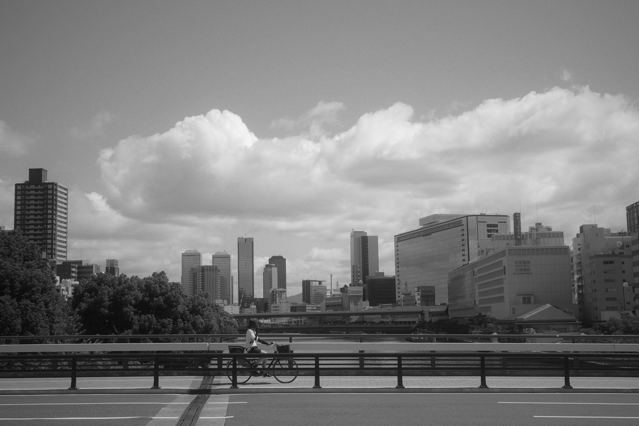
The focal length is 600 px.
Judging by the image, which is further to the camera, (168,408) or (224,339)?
(224,339)

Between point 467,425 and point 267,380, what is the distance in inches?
350

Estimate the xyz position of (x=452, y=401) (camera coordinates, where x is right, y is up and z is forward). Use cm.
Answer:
(329, -468, 1466)

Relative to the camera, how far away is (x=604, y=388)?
16.9 metres

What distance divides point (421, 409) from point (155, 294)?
45.8 m

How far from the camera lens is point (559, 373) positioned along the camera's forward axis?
69.2ft

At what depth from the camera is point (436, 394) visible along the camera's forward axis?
15985 mm

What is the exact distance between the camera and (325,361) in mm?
25161

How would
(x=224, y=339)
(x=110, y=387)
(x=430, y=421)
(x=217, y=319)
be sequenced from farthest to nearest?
(x=217, y=319) → (x=224, y=339) → (x=110, y=387) → (x=430, y=421)

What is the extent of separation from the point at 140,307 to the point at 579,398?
46227 mm

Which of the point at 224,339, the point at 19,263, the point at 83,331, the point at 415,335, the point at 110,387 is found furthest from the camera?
the point at 83,331

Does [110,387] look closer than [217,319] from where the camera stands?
Yes

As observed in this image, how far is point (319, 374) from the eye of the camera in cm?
1871

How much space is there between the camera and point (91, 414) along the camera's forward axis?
42.4 ft

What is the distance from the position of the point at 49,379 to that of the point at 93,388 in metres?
4.96

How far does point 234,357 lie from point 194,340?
89.8 feet

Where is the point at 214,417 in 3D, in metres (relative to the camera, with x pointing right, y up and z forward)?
(-2.19, -4.28, 12.42)

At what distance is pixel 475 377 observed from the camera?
66.2 feet

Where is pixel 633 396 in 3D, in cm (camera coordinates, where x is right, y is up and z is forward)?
(840, -493, 1579)

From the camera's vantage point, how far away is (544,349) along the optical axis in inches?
964

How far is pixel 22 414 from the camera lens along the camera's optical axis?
512 inches

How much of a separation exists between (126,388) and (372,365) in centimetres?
809
